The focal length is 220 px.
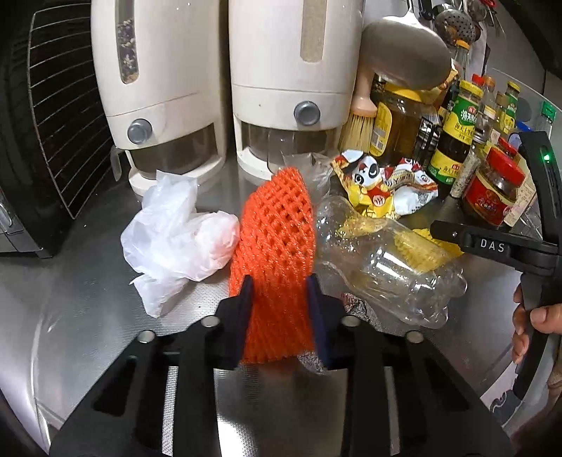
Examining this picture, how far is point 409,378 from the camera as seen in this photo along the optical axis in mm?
48

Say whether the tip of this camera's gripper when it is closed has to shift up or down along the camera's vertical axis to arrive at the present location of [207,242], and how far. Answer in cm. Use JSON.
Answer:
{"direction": "up", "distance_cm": 2.4}

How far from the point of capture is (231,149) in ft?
1.001

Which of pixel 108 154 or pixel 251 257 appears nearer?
pixel 251 257

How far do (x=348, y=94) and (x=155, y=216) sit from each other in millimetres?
232

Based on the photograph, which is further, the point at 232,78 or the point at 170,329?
the point at 232,78

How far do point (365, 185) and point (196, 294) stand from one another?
18.1 cm

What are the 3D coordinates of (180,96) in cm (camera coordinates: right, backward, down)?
(-10.2, -17.3, -13.2)

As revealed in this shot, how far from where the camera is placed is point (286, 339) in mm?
108

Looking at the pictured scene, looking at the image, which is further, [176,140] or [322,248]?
[176,140]

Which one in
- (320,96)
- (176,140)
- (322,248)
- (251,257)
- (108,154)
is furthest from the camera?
(108,154)

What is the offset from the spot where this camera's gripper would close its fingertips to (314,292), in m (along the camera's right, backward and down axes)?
(0.017, 0.029, -0.003)

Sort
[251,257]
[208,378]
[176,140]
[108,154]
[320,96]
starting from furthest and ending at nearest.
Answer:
[108,154], [176,140], [320,96], [251,257], [208,378]

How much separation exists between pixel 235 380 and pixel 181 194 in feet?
0.457

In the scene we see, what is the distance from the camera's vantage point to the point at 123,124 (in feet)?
0.538

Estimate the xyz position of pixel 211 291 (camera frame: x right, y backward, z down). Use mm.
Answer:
(-55, -162, 52)

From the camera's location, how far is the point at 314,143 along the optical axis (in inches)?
9.48

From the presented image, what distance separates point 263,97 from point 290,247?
6.38 inches

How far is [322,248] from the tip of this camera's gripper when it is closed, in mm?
43

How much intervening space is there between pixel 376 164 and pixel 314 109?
8.2 cm

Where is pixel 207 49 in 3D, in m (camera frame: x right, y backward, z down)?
(-0.079, -0.162, -0.188)

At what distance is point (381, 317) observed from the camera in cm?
15.0

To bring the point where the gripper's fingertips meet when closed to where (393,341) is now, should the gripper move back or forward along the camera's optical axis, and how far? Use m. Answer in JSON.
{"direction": "back", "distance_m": 0.063}

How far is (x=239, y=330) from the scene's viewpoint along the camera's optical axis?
3.00 inches

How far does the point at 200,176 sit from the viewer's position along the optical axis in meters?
0.256

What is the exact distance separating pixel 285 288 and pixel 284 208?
4.9cm

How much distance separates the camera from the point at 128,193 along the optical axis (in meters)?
0.245
